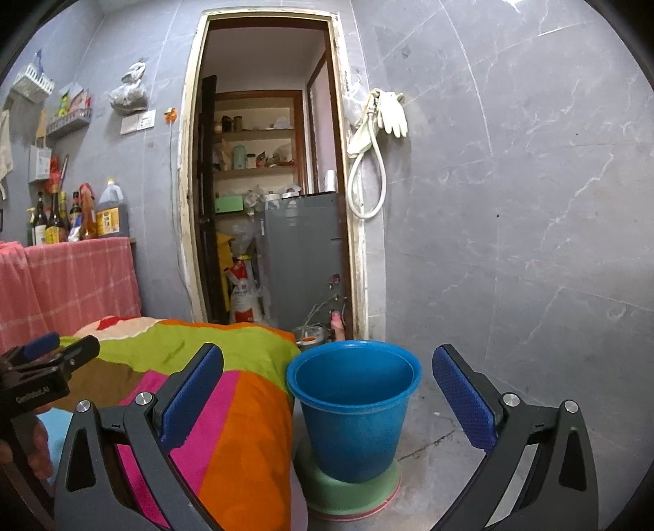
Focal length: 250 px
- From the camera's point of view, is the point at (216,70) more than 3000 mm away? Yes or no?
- no
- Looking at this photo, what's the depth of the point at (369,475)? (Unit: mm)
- ~418 mm
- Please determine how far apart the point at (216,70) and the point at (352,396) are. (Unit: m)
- ~2.563 m
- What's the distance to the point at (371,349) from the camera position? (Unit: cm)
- ~57.6 cm
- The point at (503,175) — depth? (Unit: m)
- ~0.467 m
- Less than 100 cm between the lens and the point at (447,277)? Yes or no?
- yes
